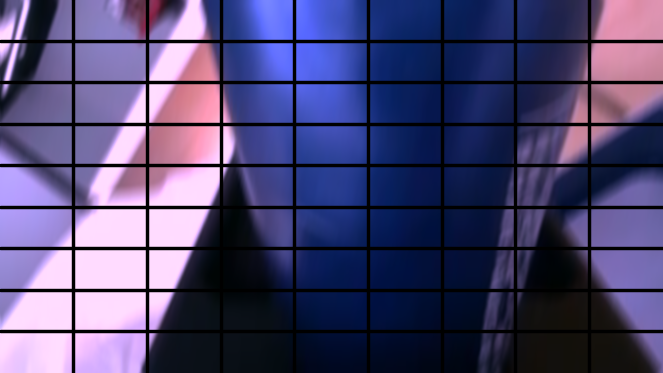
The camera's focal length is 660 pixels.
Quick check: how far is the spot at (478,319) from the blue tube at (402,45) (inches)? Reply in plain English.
Roughly 1.3 inches.
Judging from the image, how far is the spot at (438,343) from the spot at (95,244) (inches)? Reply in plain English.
I'd say 13.4 inches.
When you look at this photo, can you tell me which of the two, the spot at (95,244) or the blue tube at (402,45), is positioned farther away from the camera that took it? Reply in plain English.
The spot at (95,244) is deeper.
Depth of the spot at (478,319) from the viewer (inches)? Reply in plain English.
Around 2.7 inches.
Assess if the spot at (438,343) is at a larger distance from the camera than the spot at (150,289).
No
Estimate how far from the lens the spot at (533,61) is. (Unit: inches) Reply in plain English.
It's 2.0 inches away.
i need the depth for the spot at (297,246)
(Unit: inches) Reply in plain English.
Somewhere near 2.6 inches.
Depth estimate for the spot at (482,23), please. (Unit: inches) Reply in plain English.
That's 1.9 inches.
